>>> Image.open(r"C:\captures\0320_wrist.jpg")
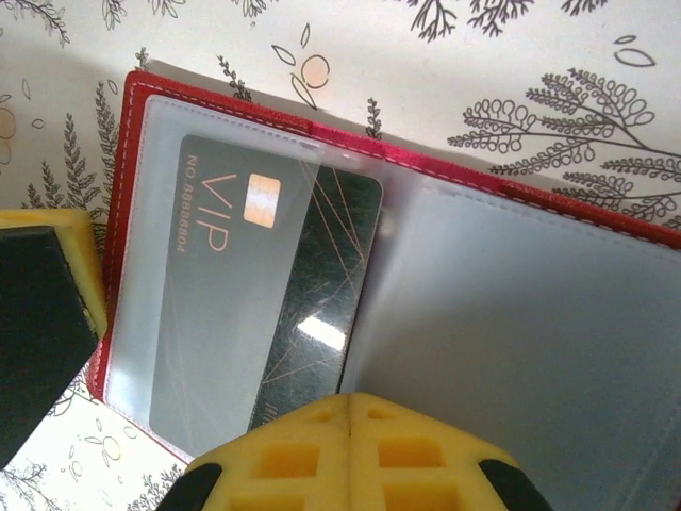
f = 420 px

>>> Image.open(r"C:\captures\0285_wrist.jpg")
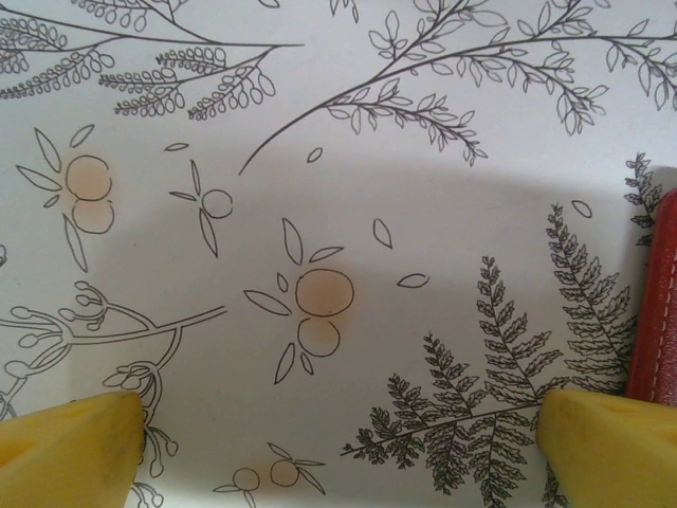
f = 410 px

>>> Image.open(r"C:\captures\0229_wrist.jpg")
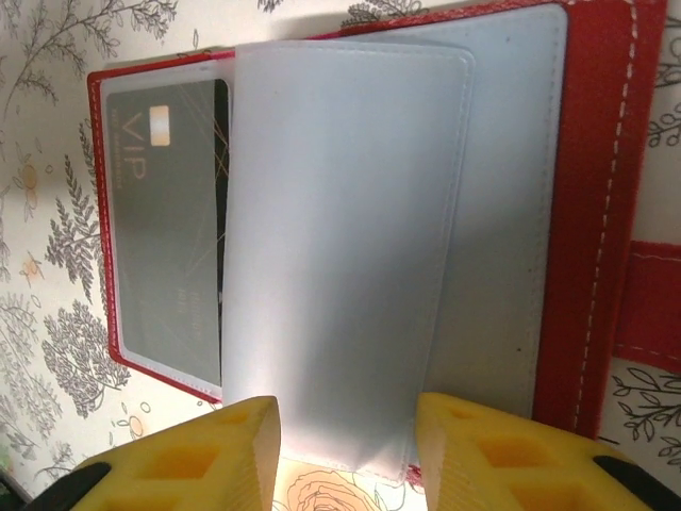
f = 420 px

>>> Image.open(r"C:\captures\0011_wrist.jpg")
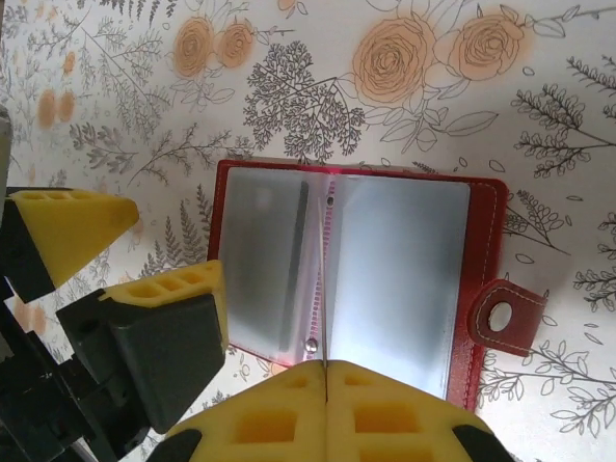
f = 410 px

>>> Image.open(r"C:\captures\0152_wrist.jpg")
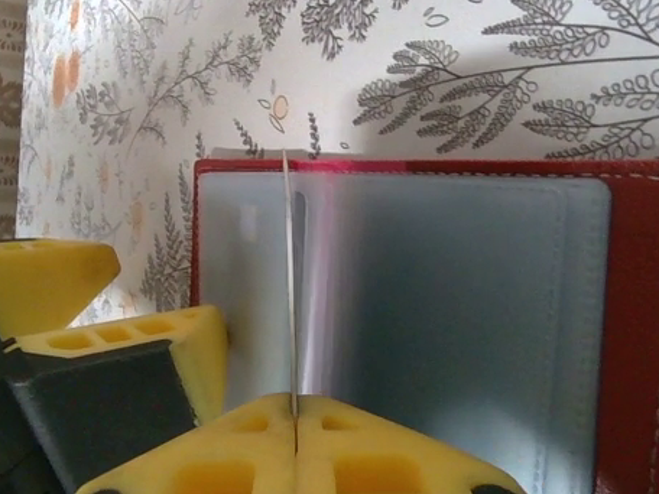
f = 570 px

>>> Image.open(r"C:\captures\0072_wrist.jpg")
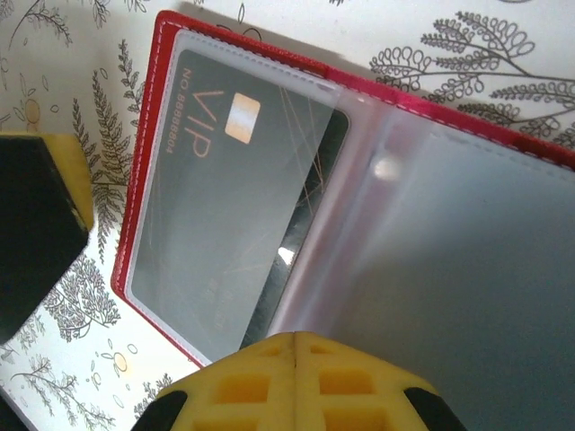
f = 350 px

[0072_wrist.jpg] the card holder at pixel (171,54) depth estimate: 0.106 metres
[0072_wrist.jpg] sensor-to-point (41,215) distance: 0.100 metres
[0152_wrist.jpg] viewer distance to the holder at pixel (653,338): 0.088 metres
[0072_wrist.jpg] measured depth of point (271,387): 0.065 metres
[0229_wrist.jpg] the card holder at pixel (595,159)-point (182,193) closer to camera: The card holder at pixel (595,159)
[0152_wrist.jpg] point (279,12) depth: 0.171 metres
